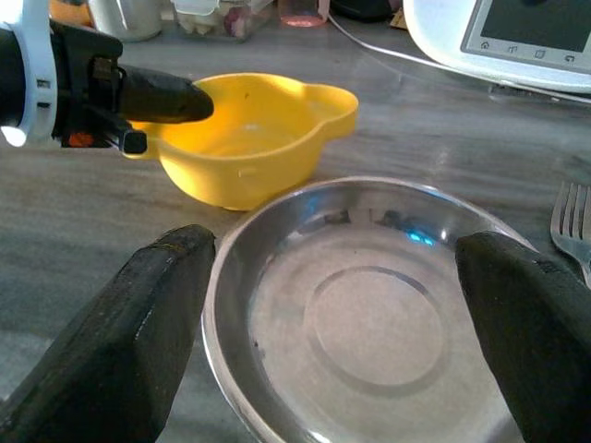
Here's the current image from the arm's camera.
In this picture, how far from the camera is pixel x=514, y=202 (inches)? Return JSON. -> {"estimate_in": 10.3}
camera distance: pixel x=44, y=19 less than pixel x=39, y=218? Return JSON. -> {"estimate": true}
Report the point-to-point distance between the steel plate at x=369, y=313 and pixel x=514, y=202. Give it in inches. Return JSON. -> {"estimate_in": 5.8}
